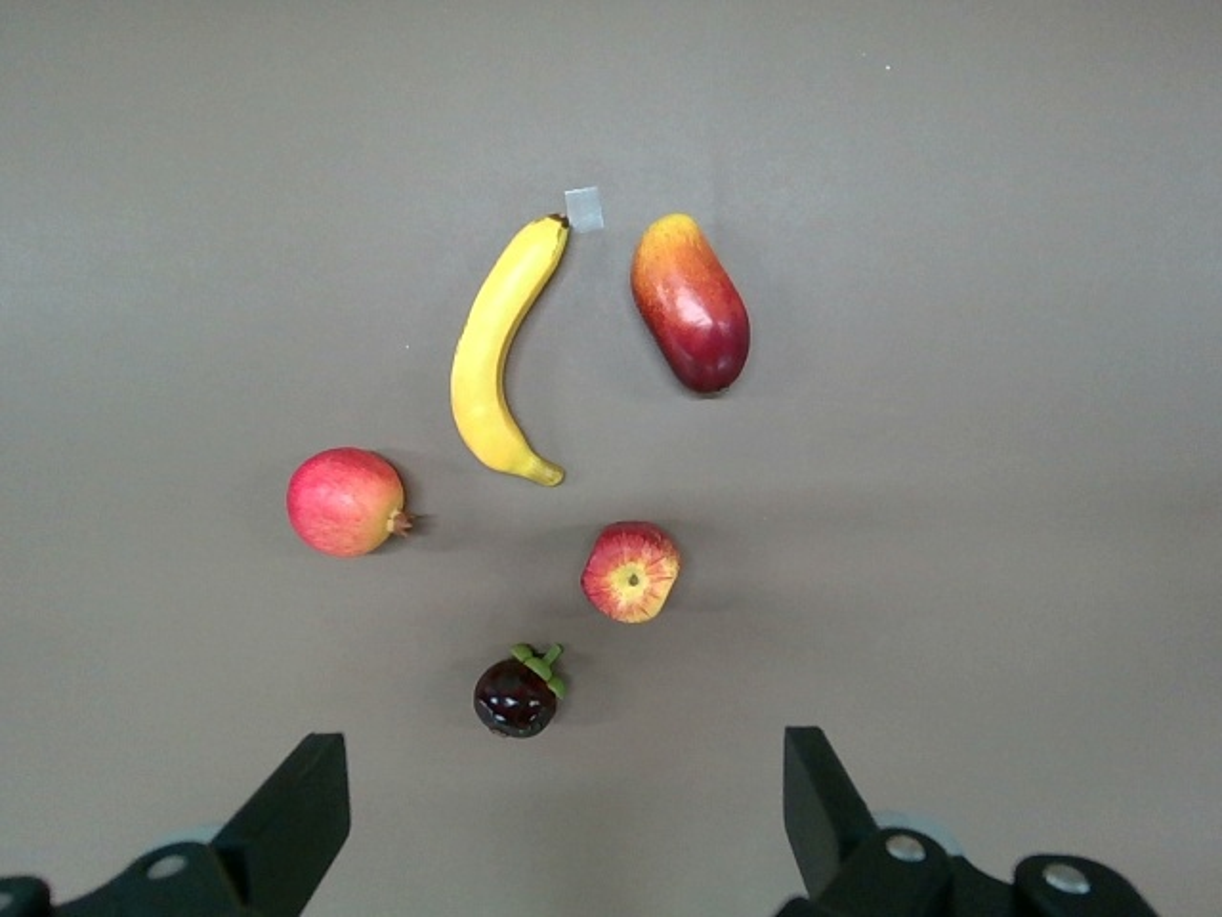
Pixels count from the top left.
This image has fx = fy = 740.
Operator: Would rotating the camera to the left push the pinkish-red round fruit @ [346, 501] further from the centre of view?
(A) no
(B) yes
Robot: (A)
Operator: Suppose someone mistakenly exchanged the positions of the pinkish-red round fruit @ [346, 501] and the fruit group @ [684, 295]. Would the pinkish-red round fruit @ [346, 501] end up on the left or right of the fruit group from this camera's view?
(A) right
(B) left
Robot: (A)
